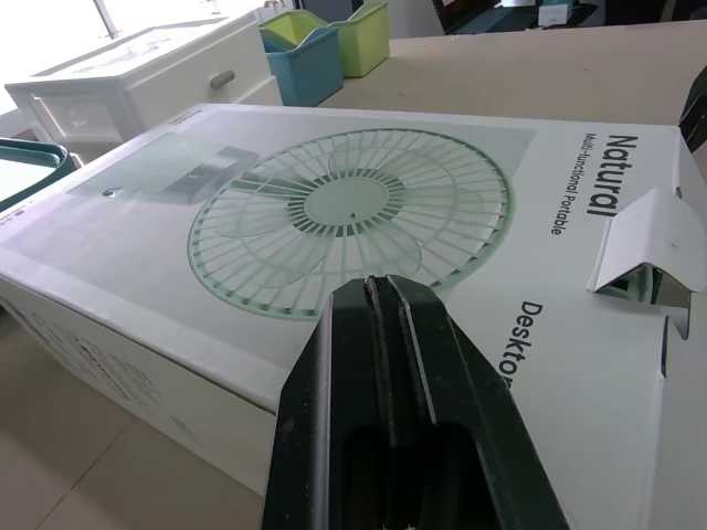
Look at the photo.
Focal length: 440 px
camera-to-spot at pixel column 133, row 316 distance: 12 centimetres
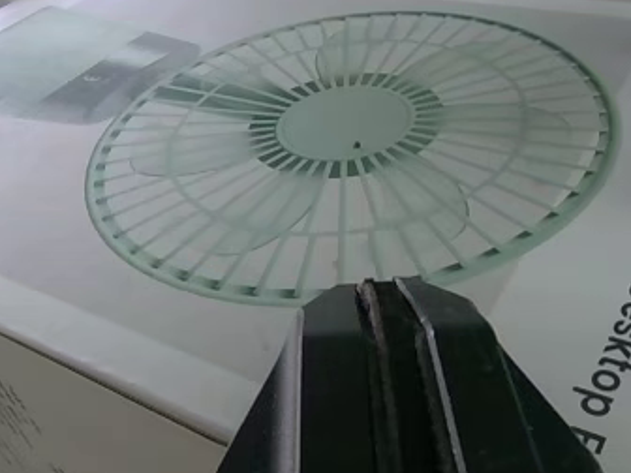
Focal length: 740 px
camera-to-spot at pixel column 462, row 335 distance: 8 centimetres
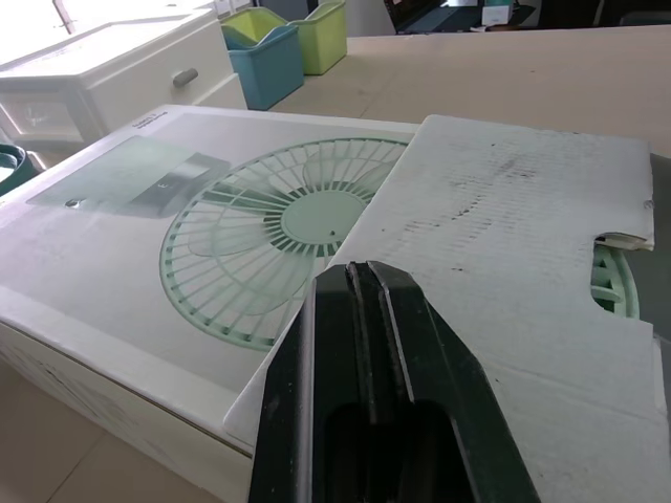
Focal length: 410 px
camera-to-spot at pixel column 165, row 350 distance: 10 centimetres
